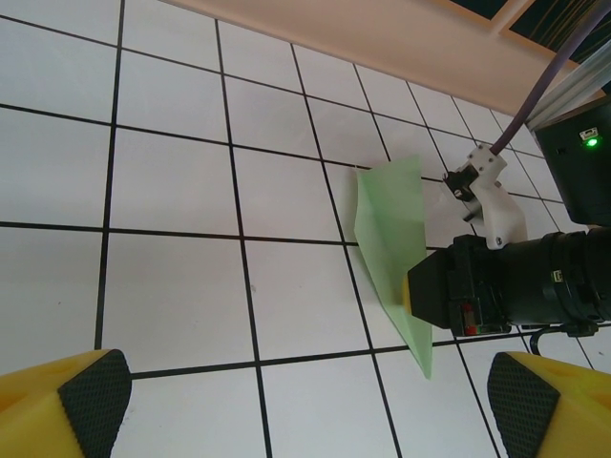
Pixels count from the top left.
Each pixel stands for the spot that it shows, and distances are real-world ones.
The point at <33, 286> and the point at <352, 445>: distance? Roughly 0.231 m
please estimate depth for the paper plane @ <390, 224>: Roughly 0.396 m
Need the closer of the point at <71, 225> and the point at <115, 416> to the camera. The point at <115, 416>
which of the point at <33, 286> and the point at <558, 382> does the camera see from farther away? The point at <33, 286>
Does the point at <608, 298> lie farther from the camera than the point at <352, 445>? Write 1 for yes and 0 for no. 0
